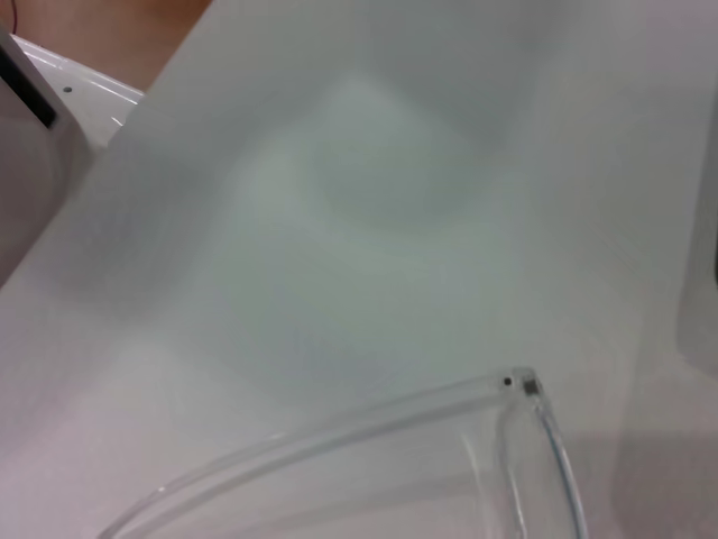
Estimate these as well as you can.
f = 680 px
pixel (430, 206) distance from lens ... 25.2 cm.
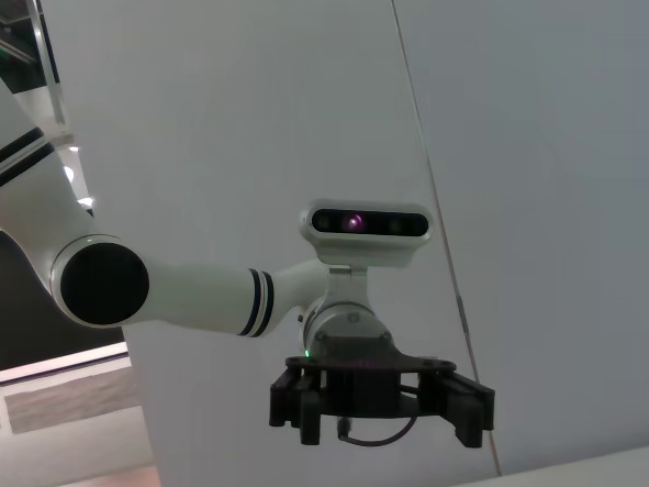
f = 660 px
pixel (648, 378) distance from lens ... 74.6 cm.
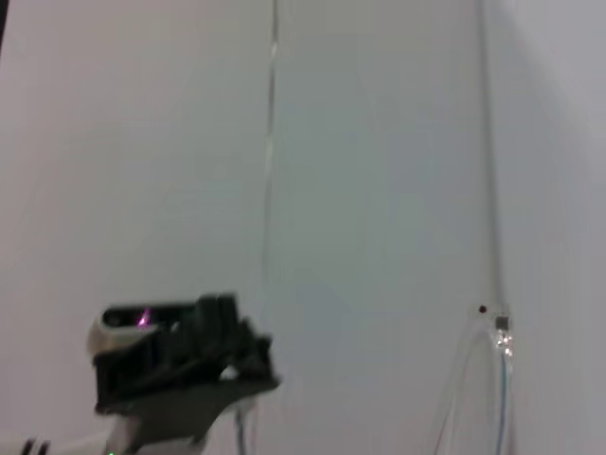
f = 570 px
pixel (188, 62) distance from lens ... 82.9 cm.
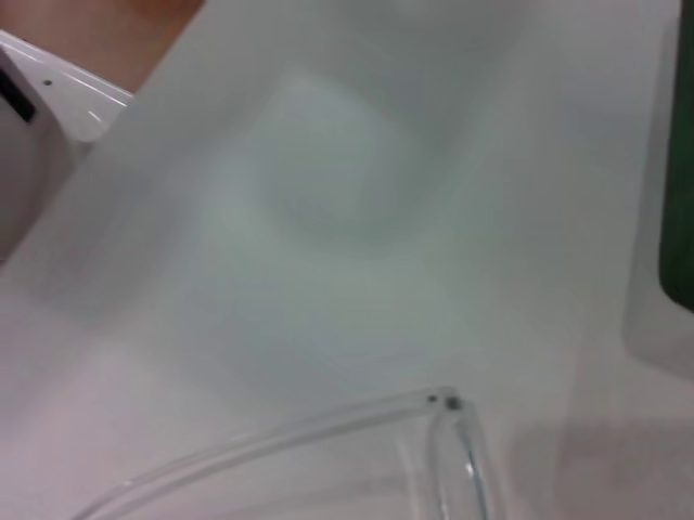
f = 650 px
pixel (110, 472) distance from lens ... 23.7 cm.
